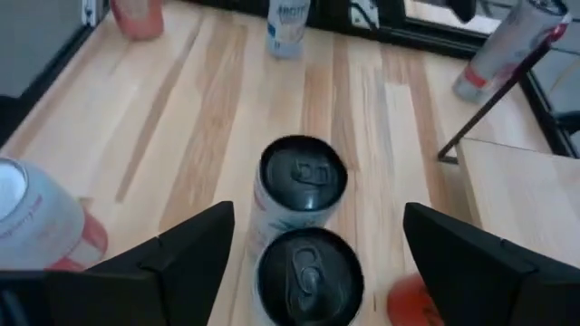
<question>Is the gripper pointing at the black lid at pixel 311,282 tightly enough, meaning within 20 millimetres? (Y/N)</question>
<answer>N</answer>
<question>Is the gripper pointing at the can at pixel 301,173 tightly enough, meaning within 29 millimetres? (Y/N)</question>
<answer>Y</answer>
<question>The black lid at pixel 311,282 — how far ahead of the fingertips along the approach axis, in mm?</question>
<answer>14 millimetres</answer>
<question>Along the approach vector, what's the offset from the TCP to the can at pixel 301,173, in mm?</question>
<answer>69 millimetres</answer>
